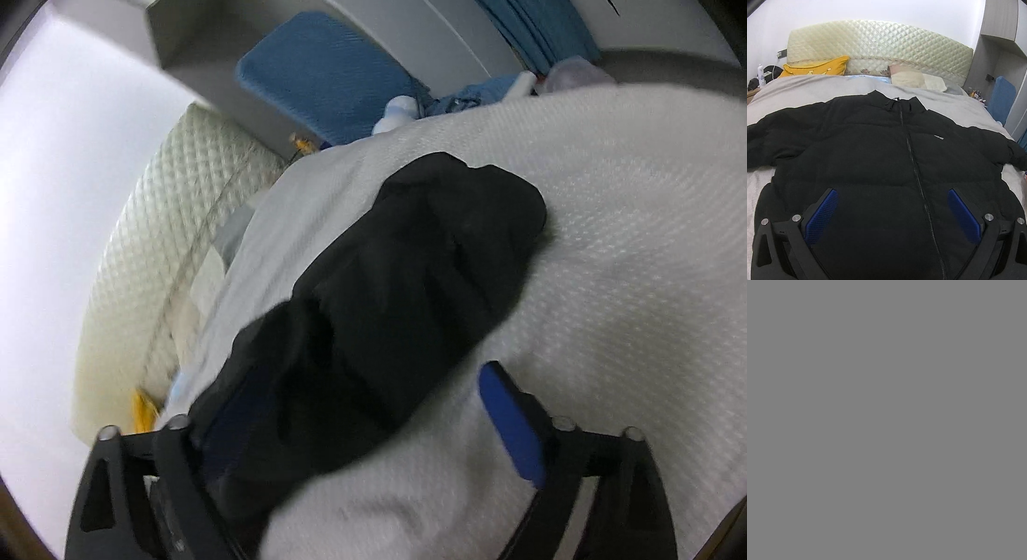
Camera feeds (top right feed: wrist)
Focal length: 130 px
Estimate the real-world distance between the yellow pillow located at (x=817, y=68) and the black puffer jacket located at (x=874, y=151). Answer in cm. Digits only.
91
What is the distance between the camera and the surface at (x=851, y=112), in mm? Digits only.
363
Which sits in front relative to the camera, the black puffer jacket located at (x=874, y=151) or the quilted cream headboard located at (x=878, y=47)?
black puffer jacket
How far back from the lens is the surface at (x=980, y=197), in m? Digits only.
0.21
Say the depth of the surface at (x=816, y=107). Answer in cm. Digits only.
34
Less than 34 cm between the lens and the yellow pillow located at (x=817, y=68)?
no
